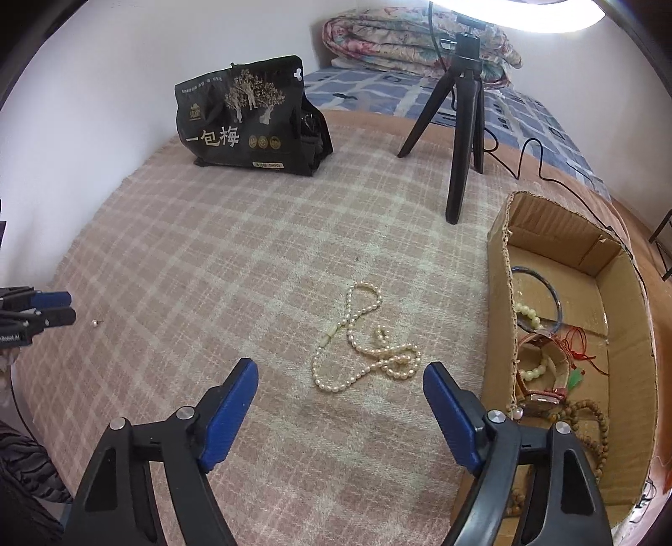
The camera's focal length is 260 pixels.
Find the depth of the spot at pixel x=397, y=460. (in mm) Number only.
136
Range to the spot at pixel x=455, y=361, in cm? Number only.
16.6
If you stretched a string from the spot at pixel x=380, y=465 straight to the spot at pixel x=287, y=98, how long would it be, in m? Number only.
0.335
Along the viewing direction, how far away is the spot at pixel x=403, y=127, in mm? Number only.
355
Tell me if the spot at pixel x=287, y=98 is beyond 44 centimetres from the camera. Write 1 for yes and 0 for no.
0
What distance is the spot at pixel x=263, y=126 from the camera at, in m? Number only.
0.249
